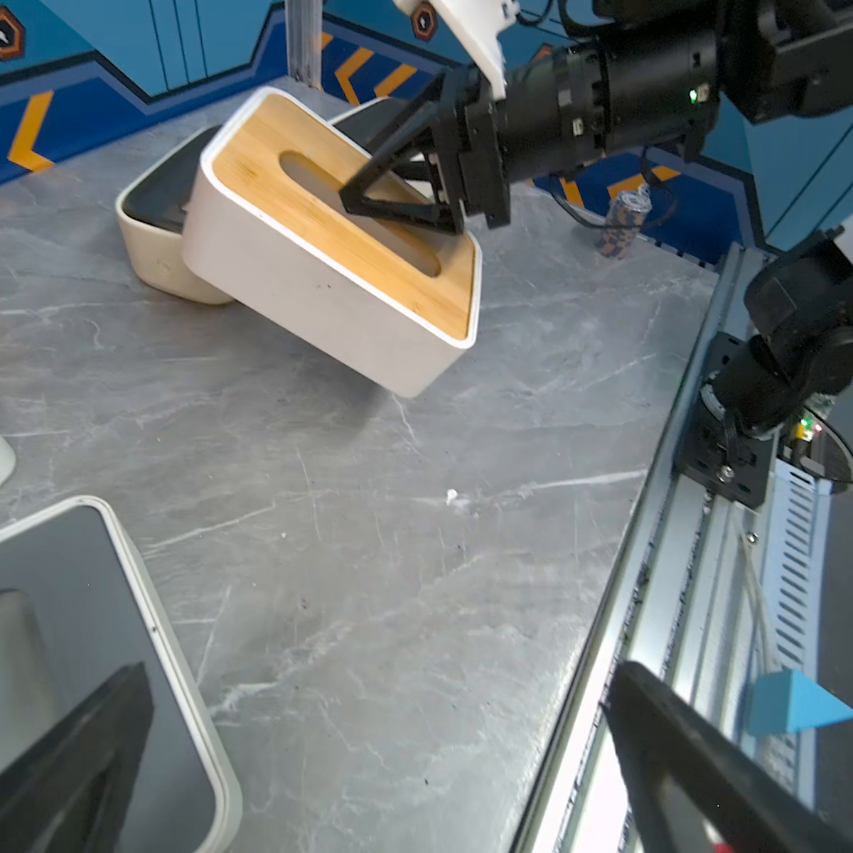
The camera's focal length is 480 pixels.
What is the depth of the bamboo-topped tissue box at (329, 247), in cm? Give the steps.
True size: about 17.0 cm
Edges: (201, 154), (466, 348)
Size in the image = sqrt((466 - 201)^2 + (348 - 154)^2) = 328 px
Depth = focal length * true size / size in the image = 480 * 17.0 / 328 = 24.9 cm
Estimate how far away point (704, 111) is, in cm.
24.9
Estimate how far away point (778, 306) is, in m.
0.362
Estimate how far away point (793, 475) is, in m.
0.413
